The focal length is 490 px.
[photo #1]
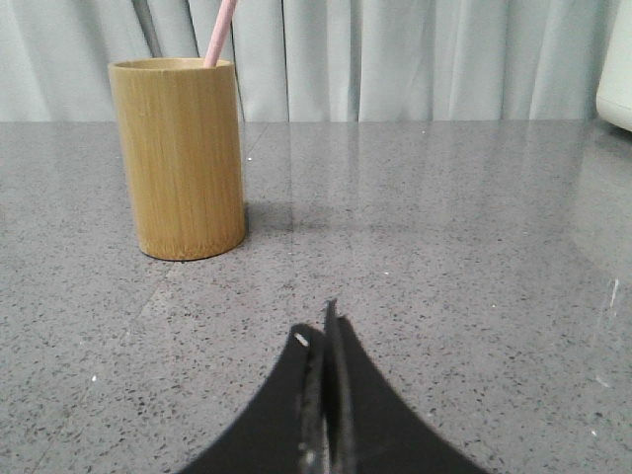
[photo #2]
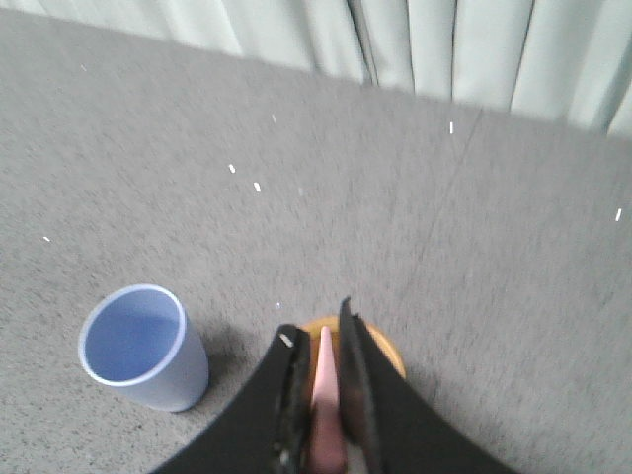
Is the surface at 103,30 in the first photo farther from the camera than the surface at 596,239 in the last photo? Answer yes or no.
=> yes
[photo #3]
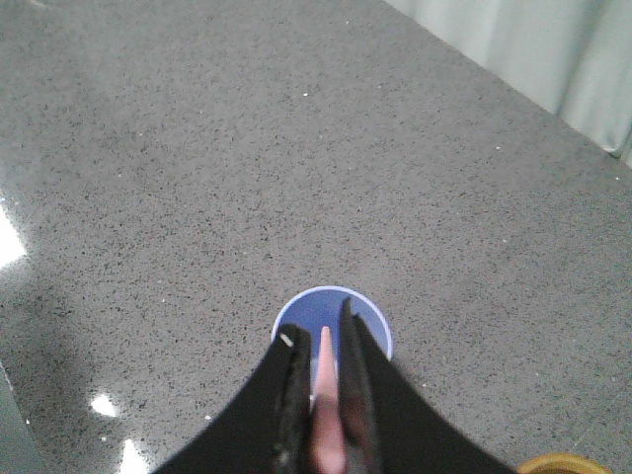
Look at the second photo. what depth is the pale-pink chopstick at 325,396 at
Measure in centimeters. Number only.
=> 9.8
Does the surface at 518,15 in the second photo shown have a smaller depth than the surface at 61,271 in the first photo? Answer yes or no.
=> no
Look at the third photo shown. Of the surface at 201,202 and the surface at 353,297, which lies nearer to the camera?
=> surface at 353,297
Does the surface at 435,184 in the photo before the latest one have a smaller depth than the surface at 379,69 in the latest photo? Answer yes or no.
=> yes
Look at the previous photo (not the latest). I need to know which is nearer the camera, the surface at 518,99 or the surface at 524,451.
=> surface at 524,451
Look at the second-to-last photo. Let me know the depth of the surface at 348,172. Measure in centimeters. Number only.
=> 57.3
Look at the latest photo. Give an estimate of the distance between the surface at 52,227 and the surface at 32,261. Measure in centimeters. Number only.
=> 3.9
